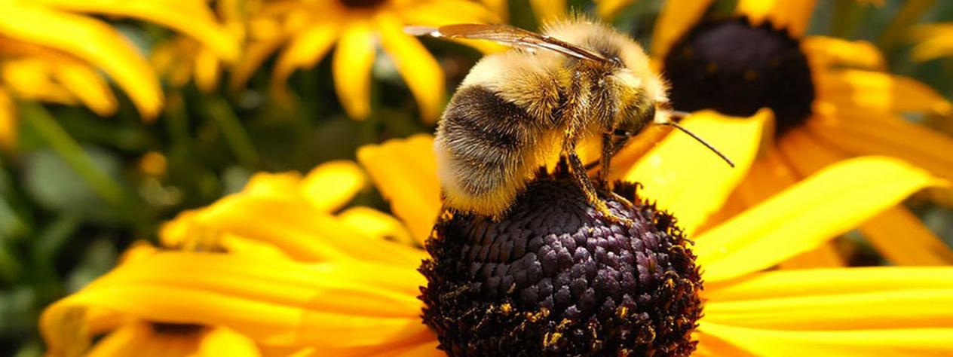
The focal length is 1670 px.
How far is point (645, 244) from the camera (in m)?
0.106
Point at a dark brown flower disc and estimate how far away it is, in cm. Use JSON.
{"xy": [740, 71], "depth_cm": 15.0}
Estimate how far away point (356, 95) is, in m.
0.167
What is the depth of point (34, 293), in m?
0.172
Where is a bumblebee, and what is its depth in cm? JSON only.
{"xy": [540, 111], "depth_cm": 10.3}
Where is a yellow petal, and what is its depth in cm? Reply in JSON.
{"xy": [258, 301], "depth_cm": 11.2}
